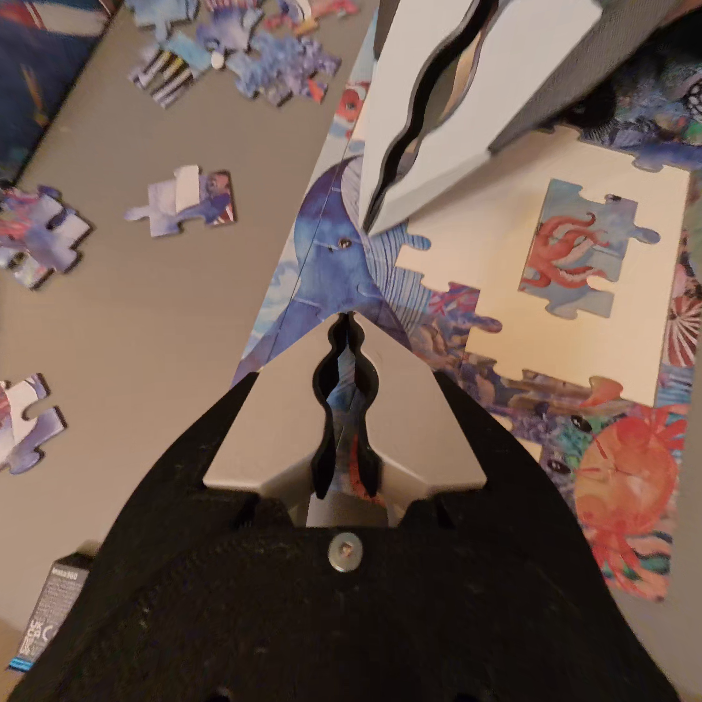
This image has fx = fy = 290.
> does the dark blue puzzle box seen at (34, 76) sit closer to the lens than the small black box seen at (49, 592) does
no
